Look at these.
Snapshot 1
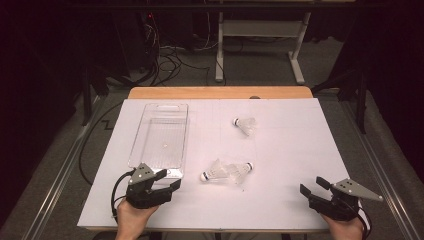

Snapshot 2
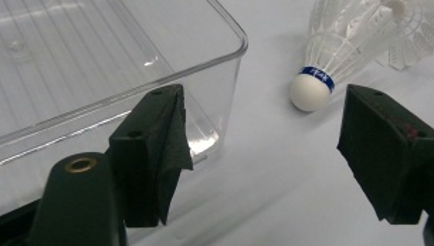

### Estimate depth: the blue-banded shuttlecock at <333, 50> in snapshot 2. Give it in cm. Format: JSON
{"estimate_cm": 18.9}

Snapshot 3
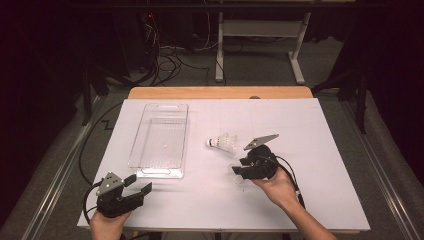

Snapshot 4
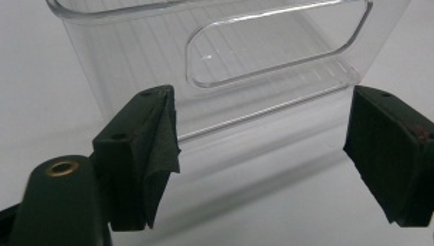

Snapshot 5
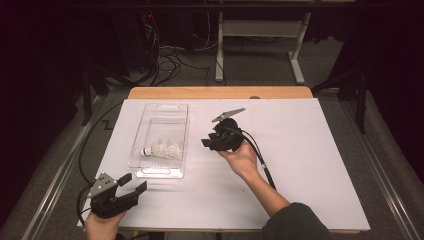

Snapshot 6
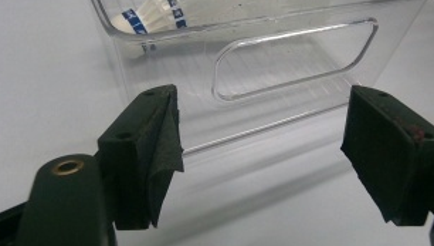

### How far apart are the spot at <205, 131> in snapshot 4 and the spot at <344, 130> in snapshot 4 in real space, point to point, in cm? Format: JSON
{"estimate_cm": 7.8}

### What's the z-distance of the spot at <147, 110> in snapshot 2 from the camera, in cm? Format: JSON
{"estimate_cm": 9.1}

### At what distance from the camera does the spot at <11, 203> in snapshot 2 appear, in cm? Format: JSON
{"estimate_cm": 15.4}

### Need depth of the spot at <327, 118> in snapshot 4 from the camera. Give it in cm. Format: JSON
{"estimate_cm": 17.2}

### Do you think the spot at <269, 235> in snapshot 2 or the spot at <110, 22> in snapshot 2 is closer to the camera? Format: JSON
{"estimate": "spot at <269, 235> in snapshot 2"}

